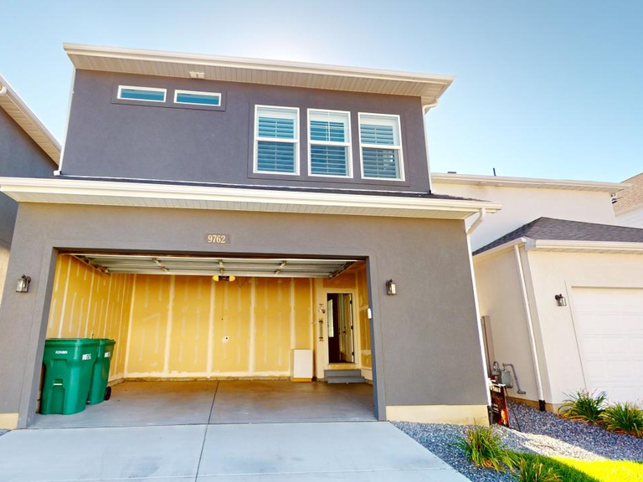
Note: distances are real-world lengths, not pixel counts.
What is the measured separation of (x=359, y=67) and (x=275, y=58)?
1.58 m

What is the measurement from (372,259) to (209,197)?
8.74ft

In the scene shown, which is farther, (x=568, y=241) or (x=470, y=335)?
(x=568, y=241)

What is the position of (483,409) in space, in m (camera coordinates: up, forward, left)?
(-2.51, 5.63, -2.37)

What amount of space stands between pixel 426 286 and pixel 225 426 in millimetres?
3611

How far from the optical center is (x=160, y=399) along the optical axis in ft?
20.9

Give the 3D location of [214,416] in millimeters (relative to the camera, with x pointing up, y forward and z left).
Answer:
(-2646, 5290, 1622)

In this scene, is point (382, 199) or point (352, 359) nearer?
point (382, 199)

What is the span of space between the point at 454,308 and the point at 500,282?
2.31 metres

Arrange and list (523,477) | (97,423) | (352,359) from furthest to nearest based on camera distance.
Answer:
(352,359) > (97,423) > (523,477)

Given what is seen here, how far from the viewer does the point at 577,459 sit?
433 centimetres

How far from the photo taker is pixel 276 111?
676 centimetres

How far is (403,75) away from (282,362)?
23.9 ft

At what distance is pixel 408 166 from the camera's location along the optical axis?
6.97 m

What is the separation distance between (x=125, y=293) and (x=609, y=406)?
1004 cm

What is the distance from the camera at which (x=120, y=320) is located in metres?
8.32

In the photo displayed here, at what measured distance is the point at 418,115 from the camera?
728cm

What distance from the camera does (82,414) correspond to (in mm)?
5055

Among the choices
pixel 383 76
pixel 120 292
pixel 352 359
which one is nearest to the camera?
pixel 383 76

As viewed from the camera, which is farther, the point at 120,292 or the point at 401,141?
the point at 120,292

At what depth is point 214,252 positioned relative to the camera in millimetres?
5309

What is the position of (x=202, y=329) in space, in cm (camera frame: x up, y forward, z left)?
(-231, 914, 314)

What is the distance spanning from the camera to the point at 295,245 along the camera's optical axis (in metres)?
5.58
